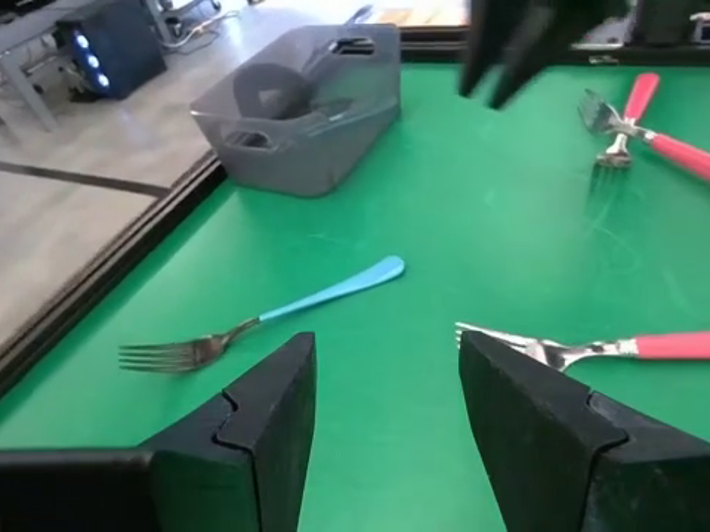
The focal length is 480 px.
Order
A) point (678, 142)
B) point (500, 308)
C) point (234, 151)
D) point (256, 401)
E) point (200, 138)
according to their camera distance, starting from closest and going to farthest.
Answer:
point (256, 401)
point (500, 308)
point (678, 142)
point (234, 151)
point (200, 138)

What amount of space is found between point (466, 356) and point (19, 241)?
2.50 m

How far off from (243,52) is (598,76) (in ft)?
10.28

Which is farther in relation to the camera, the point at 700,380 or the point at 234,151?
the point at 234,151

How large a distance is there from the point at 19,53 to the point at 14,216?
120.6 centimetres

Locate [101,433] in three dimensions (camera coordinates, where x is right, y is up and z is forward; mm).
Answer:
(-162, -107, 299)

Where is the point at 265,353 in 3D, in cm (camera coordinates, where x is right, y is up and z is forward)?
(-6.0, -5.9, 32.0)

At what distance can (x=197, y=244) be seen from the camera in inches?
16.57

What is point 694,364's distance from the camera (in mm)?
259

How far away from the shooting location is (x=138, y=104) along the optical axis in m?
2.94

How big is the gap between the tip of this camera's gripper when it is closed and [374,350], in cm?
19.9

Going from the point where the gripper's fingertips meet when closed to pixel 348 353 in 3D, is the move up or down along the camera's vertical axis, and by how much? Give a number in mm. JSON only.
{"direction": "down", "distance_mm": 36}

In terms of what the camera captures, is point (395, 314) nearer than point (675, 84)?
Yes

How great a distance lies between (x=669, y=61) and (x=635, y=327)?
34.1cm

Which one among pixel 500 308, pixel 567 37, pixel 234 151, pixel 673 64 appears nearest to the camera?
pixel 567 37

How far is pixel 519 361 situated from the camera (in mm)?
88

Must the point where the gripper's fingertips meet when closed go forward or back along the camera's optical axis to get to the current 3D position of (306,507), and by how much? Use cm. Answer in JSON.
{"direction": "forward", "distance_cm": 13.4}

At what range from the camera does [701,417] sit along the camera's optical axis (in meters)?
0.24

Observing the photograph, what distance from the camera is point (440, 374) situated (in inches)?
11.19

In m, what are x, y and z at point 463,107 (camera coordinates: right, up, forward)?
(0.113, 0.165, 0.500)

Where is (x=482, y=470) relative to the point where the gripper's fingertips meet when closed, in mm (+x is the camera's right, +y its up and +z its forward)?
(56, -83, 131)

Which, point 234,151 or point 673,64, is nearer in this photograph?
point 234,151

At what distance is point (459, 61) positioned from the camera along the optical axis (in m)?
0.57

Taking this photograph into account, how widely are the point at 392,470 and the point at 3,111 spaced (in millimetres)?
4097

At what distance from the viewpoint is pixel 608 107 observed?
0.41 metres

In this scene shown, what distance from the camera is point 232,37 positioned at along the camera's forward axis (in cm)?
344.2

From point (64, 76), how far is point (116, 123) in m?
0.74
